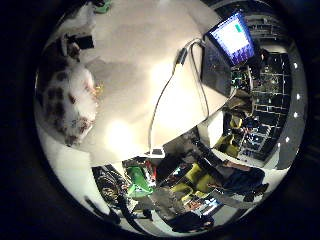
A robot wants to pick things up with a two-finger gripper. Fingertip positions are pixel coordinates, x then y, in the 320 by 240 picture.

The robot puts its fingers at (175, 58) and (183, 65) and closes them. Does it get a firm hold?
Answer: Yes

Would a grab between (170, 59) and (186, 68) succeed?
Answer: Yes

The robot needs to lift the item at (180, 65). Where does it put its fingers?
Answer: [[172, 61], [183, 69]]

